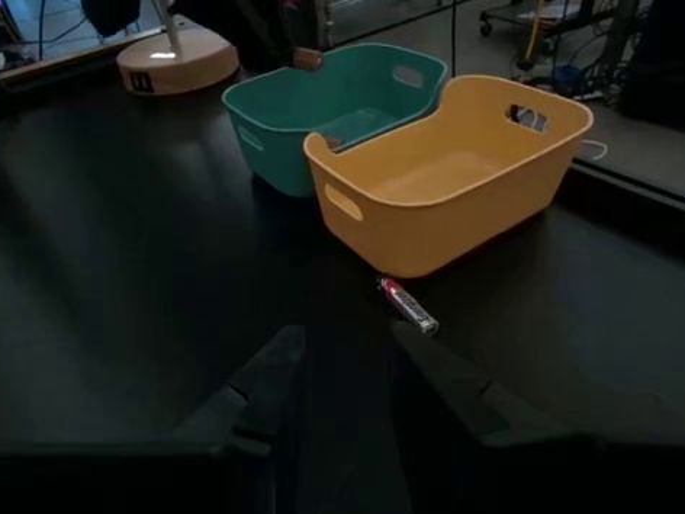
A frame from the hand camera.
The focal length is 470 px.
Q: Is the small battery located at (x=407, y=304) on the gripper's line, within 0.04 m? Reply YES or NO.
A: NO
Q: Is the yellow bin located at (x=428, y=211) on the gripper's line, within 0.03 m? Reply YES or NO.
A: NO
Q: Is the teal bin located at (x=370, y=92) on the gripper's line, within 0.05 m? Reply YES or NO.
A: NO
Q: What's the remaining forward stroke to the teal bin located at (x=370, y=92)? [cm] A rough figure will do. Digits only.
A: 35
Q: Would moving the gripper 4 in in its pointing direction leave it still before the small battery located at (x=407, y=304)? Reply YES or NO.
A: YES
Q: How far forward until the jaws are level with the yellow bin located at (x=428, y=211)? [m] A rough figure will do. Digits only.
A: 0.13
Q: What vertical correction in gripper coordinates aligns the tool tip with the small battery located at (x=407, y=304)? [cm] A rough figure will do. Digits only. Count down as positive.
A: 5
